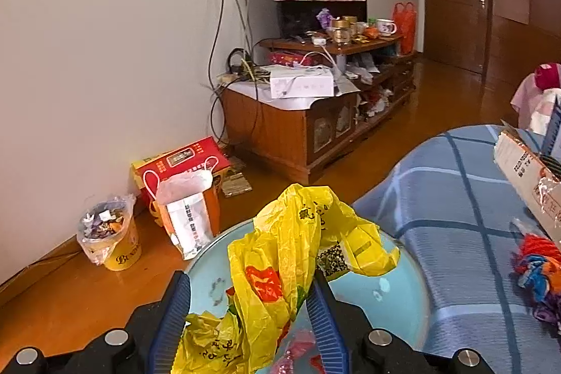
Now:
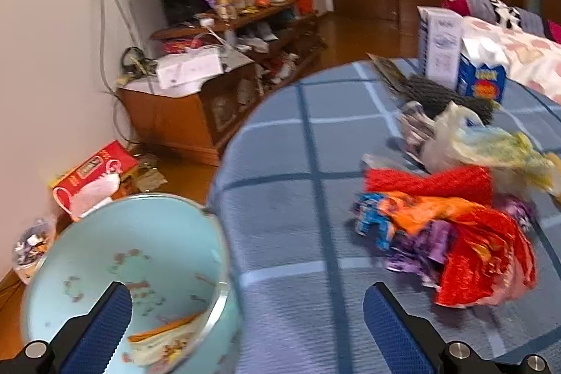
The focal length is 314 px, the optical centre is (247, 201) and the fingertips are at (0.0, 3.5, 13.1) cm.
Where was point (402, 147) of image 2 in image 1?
[535, 217]
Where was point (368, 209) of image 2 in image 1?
[534, 267]
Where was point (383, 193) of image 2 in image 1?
[544, 256]
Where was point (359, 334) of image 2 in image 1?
[525, 364]
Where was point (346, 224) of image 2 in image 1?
[509, 276]
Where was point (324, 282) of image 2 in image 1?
[502, 322]
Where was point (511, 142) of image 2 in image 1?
out of view
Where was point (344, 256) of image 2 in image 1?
[511, 303]
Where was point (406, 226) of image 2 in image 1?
[554, 286]
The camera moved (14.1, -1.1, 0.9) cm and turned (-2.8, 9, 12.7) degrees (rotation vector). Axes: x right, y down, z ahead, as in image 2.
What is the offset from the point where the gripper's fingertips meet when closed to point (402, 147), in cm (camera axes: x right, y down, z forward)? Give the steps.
In image 1: (535, 217)
Lens distortion: too large to triangulate
Depth ≈ 31.1 cm
Right of the camera ≈ 17.0 cm
Down from the camera ≈ -5.9 cm
Offset = (right, down, depth) - fingertips = (17.0, -5.9, 31.1) - (0.0, 3.5, 13.1) = (17.0, -9.4, 18.0) cm
Between the fingers? no
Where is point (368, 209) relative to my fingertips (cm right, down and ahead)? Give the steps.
In image 1: (534, 267)
Lens distortion: too large to triangulate
Depth ≈ 21.4 cm
Right of the camera ≈ 8.7 cm
Down from the camera ≈ 0.5 cm
Offset = (right, down, depth) - fingertips = (8.7, 0.5, 21.4) - (0.0, 3.5, 13.1) = (8.7, -3.0, 8.3) cm
Between the fingers? no
